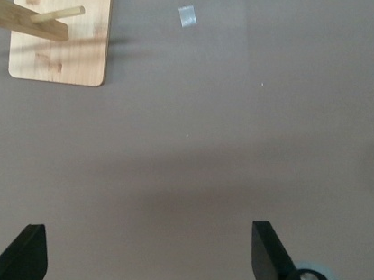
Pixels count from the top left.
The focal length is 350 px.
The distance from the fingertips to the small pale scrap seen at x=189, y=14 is 44.2 cm.
